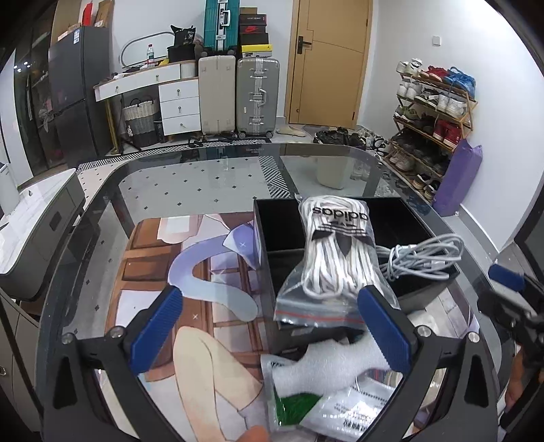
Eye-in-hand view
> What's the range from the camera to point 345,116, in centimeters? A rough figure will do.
219cm
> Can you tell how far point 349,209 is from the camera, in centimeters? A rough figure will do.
16cm
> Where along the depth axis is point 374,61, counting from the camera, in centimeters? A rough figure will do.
162cm
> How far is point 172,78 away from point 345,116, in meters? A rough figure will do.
1.96m
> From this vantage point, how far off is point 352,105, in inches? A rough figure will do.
82in
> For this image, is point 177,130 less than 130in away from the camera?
yep
